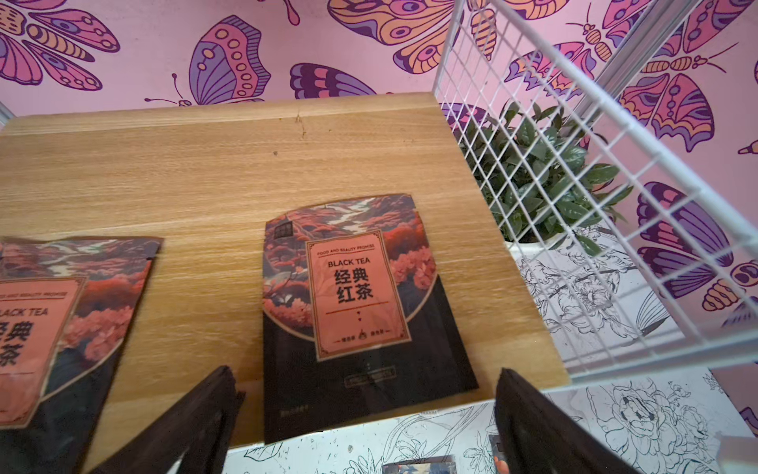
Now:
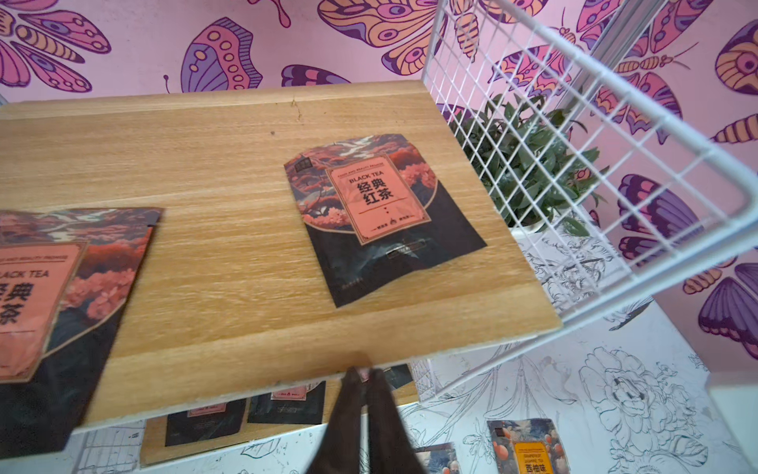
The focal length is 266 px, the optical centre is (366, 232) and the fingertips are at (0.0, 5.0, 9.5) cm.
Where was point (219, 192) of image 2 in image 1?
[219, 220]
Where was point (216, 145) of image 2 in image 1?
[218, 166]
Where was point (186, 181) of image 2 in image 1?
[186, 207]
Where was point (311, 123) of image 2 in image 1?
[315, 142]
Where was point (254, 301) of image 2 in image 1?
[249, 345]
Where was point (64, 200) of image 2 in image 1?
[66, 227]
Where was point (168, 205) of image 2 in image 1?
[167, 234]
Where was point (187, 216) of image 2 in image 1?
[186, 246]
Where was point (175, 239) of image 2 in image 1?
[174, 272]
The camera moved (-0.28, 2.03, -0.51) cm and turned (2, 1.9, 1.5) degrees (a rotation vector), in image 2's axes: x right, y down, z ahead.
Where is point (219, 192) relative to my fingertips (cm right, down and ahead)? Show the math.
Same point in image 1: (219, 220)
Lens distortion: small
Corrected for the turn = (219, 220) rotated by (-2, -1.9, -1.5) degrees = (207, 233)
Parallax in y = 233 - 192 = 41 px
Pixels from centre = 233 - 232 = 1 px
Depth = (focal length * move down - pixels from centre * move ahead) / parallax = (266 * 2.03 - 1 * (-0.51)) / 41 = (539.98 - (-0.51)) / 41 = 540.49 / 41 = 13.2 cm
Right of the camera = (x - centre x) * depth / focal length = (219 - 366) * 13.2 / 266 = -7.3 cm
Down from the camera = (y - centre y) * depth / focal length = (192 - 232) * 13.2 / 266 = -2.0 cm
Offset = (right, down, depth) - fingertips = (-7.3, -2.0, 13.2) - (0.0, 5.0, 9.5) = (-7.3, -7.0, 3.7) cm
Would the fingertips close on that exact spot? no
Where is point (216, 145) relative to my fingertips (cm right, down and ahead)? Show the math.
Same point in image 1: (218, 166)
Lens distortion: small
Corrected for the turn = (218, 166) rotated by (-2, -1.9, -1.5) degrees = (206, 179)
Parallax in y = 179 - 145 = 34 px
Pixels from centre = 179 - 232 = -53 px
Depth = (focal length * move down - pixels from centre * move ahead) / parallax = (266 * 2.03 - (-53) * (-0.51)) / 34 = (539.98 - 27.03) / 34 = 512.95 / 34 = 15.1 cm
Right of the camera: about -8.5 cm
Down from the camera: about -4.6 cm
Offset = (right, down, depth) - fingertips = (-8.5, -4.6, 15.1) - (0.0, 5.0, 9.5) = (-8.5, -9.6, 5.6) cm
Would the fingertips close on that exact spot? no
